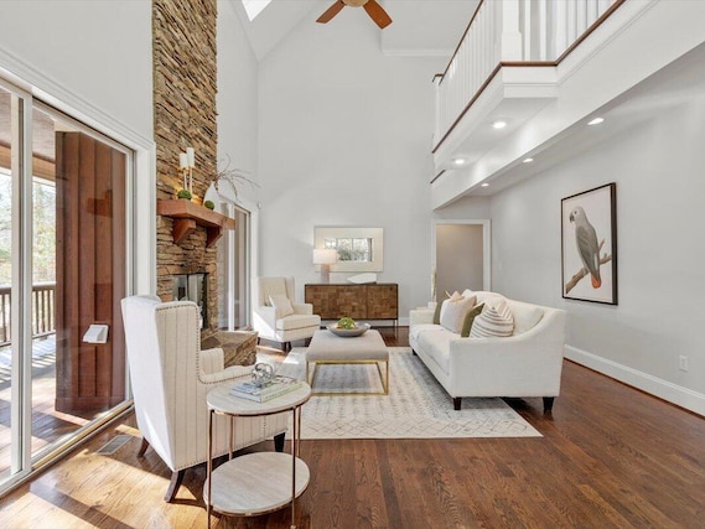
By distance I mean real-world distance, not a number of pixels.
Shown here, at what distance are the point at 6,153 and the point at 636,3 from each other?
3.67 metres

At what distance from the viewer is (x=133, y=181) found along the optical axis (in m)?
3.40

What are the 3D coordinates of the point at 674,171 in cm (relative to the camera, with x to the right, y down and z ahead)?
(264, -76, 334)

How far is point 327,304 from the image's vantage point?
7.01 metres

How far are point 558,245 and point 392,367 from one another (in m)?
2.56

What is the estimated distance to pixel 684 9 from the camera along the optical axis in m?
2.16

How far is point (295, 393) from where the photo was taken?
1977 mm

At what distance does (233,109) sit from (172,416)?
202 inches

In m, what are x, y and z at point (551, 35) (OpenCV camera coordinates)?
(1.74, -1.99, 3.55)

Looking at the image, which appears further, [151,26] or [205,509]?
[151,26]

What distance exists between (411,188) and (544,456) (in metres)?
5.85

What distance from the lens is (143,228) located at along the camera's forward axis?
11.2 feet

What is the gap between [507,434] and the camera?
2.77 m

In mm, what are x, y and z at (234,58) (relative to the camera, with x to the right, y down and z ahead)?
(-1727, -3019, 6021)

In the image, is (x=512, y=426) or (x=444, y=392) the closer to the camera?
(x=512, y=426)

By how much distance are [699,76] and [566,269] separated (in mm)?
2502

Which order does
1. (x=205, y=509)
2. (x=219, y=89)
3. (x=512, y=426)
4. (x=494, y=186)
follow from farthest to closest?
1. (x=494, y=186)
2. (x=219, y=89)
3. (x=512, y=426)
4. (x=205, y=509)

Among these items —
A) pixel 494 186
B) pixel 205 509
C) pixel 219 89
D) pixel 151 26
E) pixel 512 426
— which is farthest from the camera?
pixel 494 186

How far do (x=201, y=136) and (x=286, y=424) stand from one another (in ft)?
11.3

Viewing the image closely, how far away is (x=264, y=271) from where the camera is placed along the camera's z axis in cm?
759

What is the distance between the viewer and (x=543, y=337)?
3165 millimetres

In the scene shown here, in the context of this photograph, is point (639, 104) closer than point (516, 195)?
Yes

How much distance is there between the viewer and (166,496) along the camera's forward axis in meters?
2.00
